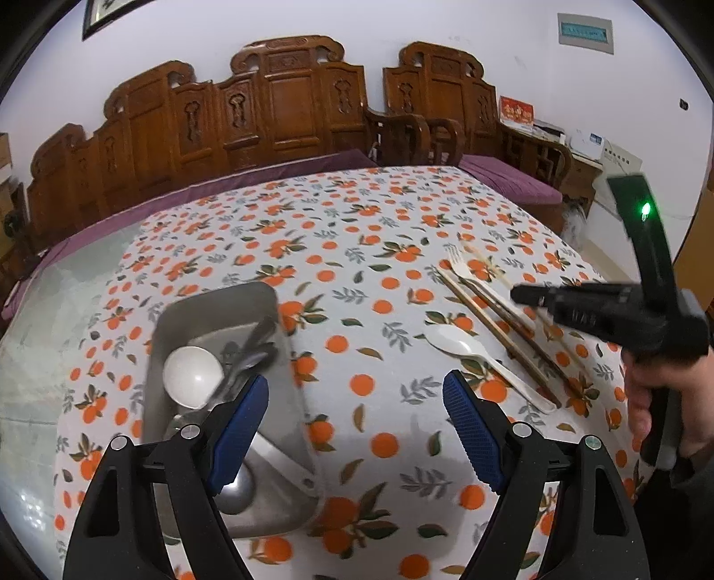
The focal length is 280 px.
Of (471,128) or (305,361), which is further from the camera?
(471,128)

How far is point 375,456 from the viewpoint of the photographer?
0.183 metres

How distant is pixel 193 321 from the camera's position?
0.795ft

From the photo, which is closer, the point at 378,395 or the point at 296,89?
the point at 378,395

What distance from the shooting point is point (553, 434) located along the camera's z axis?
178mm

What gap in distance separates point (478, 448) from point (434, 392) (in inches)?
5.77

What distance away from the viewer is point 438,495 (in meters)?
0.157

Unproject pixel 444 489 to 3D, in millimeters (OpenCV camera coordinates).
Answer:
(65, 137, 160)

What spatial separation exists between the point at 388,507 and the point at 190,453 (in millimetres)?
153

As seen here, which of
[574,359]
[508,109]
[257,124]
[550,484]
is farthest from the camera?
[508,109]

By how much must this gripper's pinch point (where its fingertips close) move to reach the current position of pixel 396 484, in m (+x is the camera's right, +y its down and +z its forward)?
(0.029, 0.096, 0.036)

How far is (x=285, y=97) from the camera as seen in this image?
37.46 inches

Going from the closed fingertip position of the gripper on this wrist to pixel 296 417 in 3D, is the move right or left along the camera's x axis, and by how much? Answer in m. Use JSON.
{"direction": "left", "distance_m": 0.048}

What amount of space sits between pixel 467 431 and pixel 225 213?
1.782 feet

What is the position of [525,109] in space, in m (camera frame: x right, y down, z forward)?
(1.058, -1.215, 1.152)

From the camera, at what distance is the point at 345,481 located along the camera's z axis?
16.9 cm

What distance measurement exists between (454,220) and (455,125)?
516 mm

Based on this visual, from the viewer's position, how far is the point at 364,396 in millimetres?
220

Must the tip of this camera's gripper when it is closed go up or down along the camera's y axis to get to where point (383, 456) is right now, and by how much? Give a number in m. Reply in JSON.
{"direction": "down", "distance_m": 0.080}

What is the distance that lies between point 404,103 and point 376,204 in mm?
1039

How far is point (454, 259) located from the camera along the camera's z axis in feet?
1.165

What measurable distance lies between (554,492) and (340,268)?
0.335 meters

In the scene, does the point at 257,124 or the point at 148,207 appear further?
the point at 257,124

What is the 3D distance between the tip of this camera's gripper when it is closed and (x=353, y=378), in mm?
107

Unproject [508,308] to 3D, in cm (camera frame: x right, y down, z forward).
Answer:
(17.7, 0.6, 28.6)

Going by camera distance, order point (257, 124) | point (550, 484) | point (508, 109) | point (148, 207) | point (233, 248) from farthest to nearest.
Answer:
point (508, 109)
point (257, 124)
point (148, 207)
point (233, 248)
point (550, 484)

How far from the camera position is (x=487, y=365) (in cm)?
23.7
